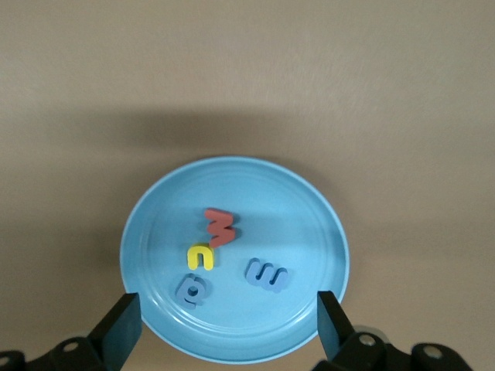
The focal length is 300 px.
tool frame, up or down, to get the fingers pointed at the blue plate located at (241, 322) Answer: down
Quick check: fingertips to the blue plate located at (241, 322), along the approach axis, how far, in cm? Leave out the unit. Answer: 11.5
